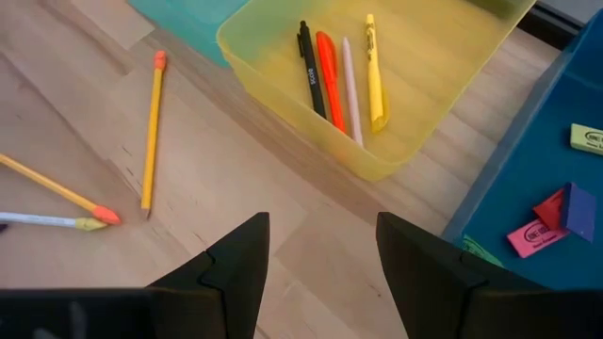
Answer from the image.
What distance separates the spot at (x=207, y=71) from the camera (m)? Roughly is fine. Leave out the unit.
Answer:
0.32
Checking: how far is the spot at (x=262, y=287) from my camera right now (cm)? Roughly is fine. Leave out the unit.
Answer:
9
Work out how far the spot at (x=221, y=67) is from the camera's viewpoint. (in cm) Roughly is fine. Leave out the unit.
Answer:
32
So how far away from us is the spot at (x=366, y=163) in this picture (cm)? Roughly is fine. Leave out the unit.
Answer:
23
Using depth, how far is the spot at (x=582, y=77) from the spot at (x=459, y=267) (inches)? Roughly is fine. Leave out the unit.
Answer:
14
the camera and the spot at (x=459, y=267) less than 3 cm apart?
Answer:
Nope
